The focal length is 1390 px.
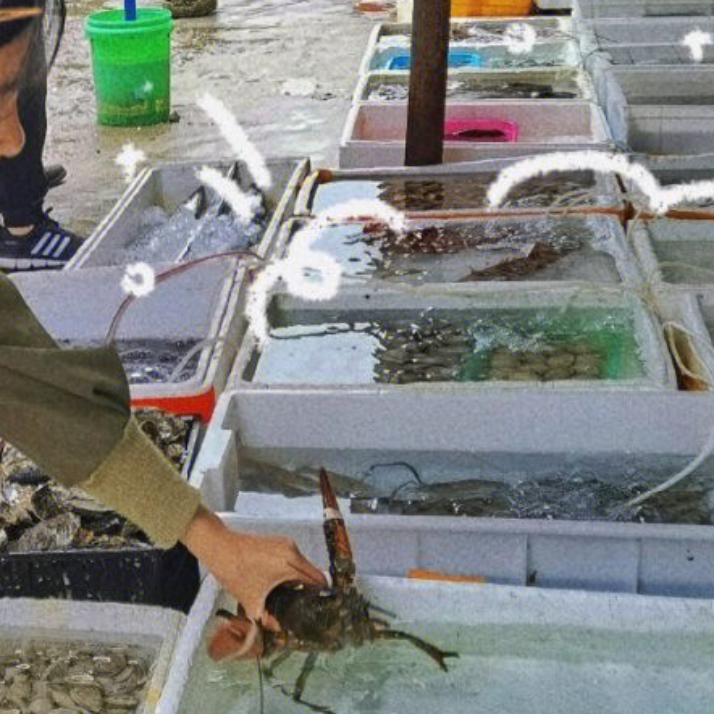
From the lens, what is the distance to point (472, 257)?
3.25m

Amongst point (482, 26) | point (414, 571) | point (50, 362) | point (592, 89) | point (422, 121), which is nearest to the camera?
point (50, 362)

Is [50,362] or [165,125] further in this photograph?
[165,125]

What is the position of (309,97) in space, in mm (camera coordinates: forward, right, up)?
(7229, -256, 1306)

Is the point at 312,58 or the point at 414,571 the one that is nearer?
the point at 414,571

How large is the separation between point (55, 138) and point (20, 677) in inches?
197

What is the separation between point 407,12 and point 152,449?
5353 millimetres

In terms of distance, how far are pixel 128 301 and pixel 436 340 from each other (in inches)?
33.0

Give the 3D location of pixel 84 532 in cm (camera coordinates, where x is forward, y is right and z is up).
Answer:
(246, -49, -32)

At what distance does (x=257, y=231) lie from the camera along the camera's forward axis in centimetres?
390

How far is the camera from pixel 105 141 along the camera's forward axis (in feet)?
21.7

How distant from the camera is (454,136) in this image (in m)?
4.44

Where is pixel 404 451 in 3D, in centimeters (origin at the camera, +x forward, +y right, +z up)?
(245, 8, -17)

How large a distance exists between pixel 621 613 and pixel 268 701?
0.48m

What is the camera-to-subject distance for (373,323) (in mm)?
2931

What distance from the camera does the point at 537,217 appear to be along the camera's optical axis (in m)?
3.37

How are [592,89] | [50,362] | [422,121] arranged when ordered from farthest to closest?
[592,89] > [422,121] > [50,362]

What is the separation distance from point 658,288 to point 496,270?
403mm

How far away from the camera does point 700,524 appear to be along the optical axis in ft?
7.15

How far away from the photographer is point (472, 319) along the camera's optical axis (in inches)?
116

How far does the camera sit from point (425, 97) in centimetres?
379

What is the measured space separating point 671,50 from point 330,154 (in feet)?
4.65

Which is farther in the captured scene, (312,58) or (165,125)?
(312,58)
